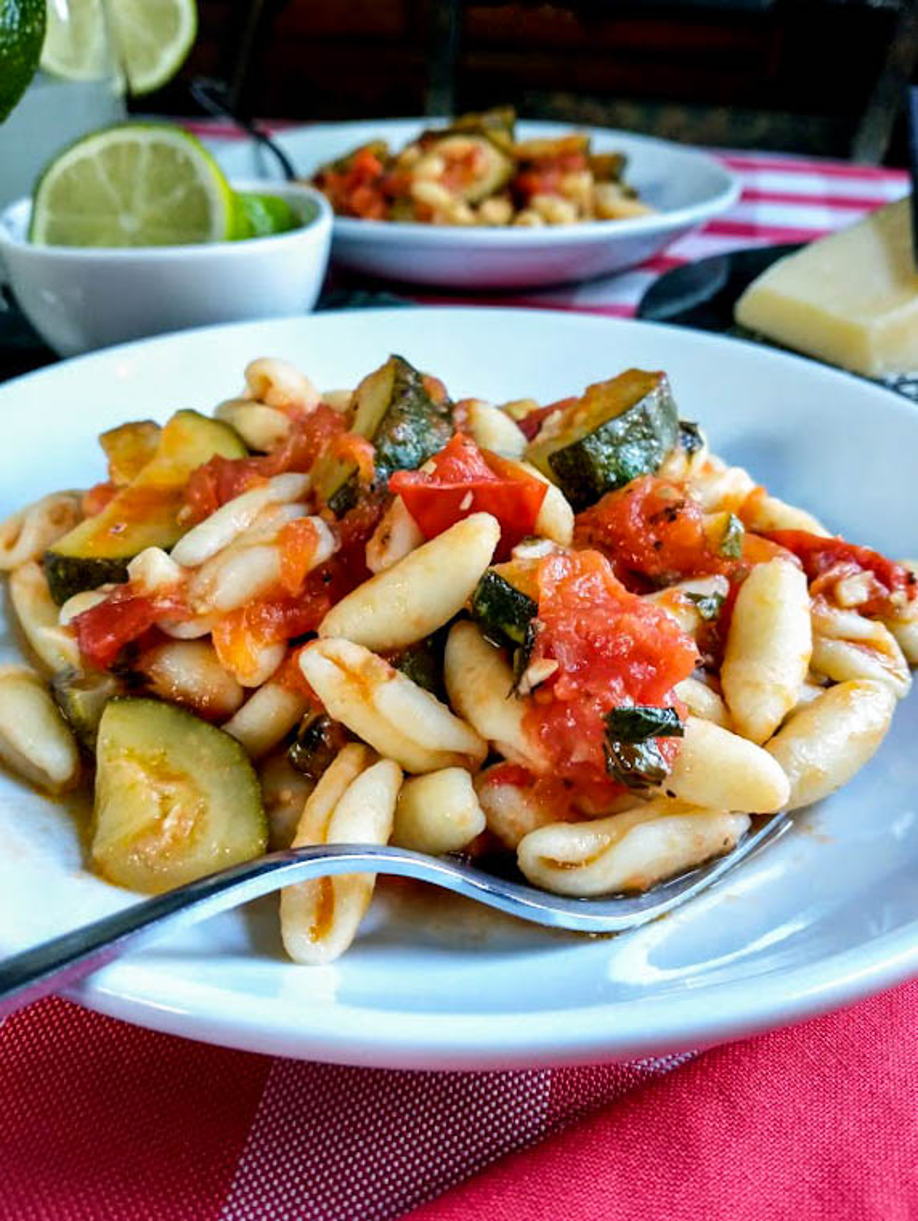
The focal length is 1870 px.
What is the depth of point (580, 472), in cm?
33.2
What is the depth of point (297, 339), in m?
0.41
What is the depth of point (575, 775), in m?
0.30
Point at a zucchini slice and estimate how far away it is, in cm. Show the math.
Location: (138, 509)
Opposite edges: (53, 597), (220, 422)
Size in the image = sqrt((220 - 53)^2 + (597 - 422)^2) = 242 px
Physical size: about 4.4 cm
Depth = focal length * physical size / size in the image = 1870 * 4.4 / 242 = 34.0 cm
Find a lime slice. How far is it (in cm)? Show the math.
Location: (134, 191)
Opposite edges: (34, 198), (228, 186)
Size in the image = sqrt((228 - 34)^2 + (198 - 186)^2) = 194 px
Physical size: about 4.5 cm
Depth = focal length * physical size / size in the image = 1870 * 4.5 / 194 = 43.4 cm
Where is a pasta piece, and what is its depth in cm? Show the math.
Location: (628, 847)
Opposite edges: (520, 868), (748, 825)
Size in the image = sqrt((748 - 520)^2 + (868 - 825)^2) = 232 px
Physical size: about 3.6 cm
Depth = focal length * physical size / size in the image = 1870 * 3.6 / 232 = 29.0 cm
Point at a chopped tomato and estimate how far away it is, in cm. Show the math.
Location: (597, 666)
Opposite edges: (594, 801), (604, 557)
Size in the image = sqrt((604 - 594)^2 + (801 - 557)^2) = 244 px
Physical size: about 3.9 cm
Depth = focal length * physical size / size in the image = 1870 * 3.9 / 244 = 29.9 cm
